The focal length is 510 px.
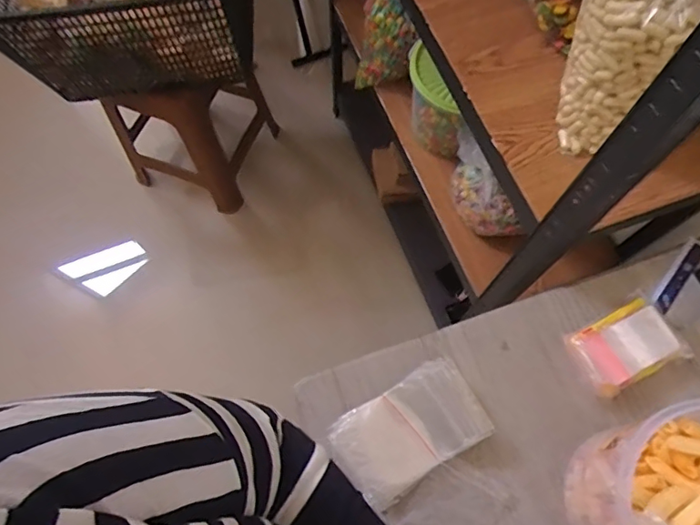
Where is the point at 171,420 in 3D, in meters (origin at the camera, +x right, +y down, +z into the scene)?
(-0.098, 0.087, 0.281)

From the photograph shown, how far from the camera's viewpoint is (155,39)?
1017 millimetres

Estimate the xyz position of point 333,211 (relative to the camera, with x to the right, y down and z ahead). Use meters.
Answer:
(-0.063, -0.195, 1.941)

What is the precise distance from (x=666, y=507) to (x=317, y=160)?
1432 mm

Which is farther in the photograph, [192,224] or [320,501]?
[192,224]

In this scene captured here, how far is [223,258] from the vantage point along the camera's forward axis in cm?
202.5

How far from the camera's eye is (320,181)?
182.3 centimetres

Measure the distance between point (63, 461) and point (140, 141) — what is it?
158.3 cm

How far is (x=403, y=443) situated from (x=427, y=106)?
653 mm

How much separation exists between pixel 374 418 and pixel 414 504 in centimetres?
11.3

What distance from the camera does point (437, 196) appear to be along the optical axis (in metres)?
1.120

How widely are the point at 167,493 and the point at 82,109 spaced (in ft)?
4.051

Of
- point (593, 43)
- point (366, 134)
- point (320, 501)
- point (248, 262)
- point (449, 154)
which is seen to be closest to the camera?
point (320, 501)

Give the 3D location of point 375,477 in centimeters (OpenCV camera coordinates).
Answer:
(3.1, 26.0, 62.6)

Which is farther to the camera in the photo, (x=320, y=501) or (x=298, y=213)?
(x=298, y=213)

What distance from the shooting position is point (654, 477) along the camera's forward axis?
1.735 feet

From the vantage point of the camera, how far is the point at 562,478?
2.158 feet

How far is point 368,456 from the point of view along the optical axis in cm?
63.4

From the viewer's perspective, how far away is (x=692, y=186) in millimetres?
682

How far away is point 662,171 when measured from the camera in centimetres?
68.6

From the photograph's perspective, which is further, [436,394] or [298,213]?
[298,213]

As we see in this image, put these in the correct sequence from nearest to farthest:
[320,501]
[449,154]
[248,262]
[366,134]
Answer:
[320,501], [449,154], [366,134], [248,262]

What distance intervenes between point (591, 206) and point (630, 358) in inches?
8.40
